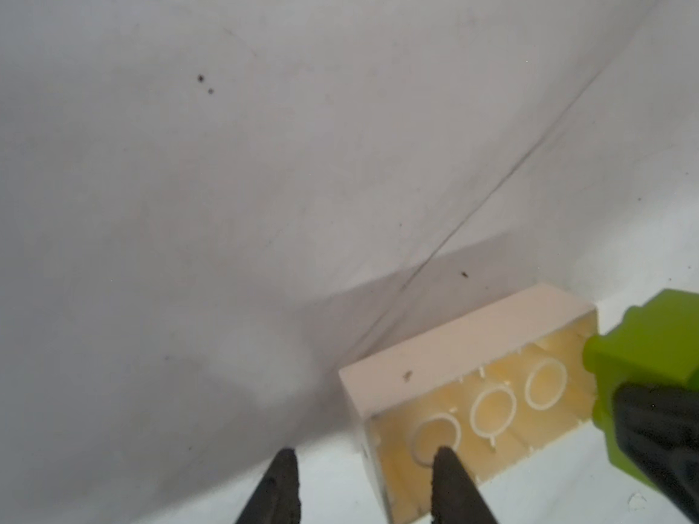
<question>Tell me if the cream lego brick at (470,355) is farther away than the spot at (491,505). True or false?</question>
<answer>false</answer>
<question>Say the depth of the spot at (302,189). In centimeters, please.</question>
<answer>It's 9.7 cm away.</answer>
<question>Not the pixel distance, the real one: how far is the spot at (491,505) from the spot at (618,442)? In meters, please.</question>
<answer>Just about 0.062 m.</answer>
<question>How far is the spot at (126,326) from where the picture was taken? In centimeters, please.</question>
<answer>About 9.3 cm.</answer>
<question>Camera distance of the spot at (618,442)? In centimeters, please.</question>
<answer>Depth: 8.6 cm.</answer>
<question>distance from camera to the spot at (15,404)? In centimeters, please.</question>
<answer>That's 9.0 cm.</answer>
